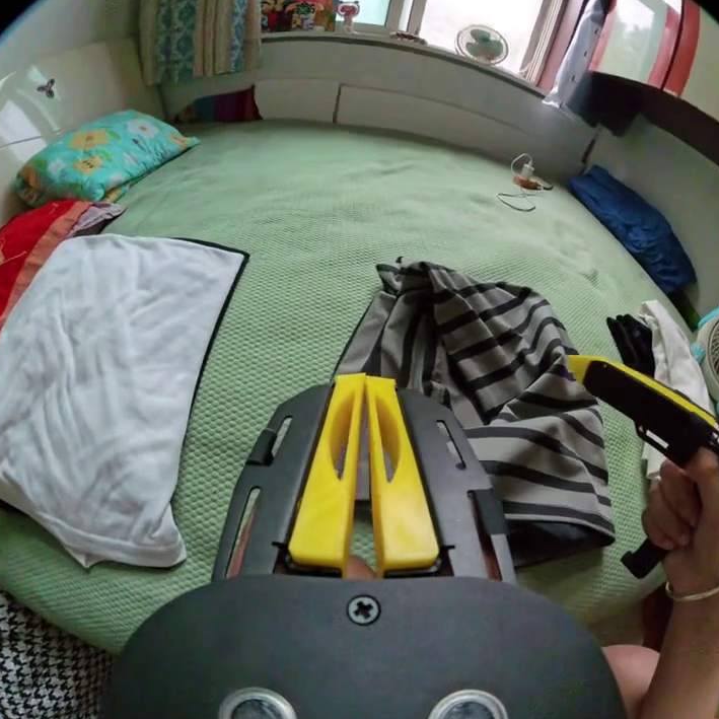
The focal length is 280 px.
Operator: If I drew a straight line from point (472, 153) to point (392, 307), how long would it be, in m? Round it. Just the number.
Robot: 1.23
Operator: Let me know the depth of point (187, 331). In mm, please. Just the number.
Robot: 274
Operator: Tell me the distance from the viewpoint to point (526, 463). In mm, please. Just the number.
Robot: 209
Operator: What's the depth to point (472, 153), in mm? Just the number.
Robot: 1045
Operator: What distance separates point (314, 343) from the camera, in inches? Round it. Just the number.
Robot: 12
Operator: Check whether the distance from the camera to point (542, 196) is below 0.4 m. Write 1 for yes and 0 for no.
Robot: 0
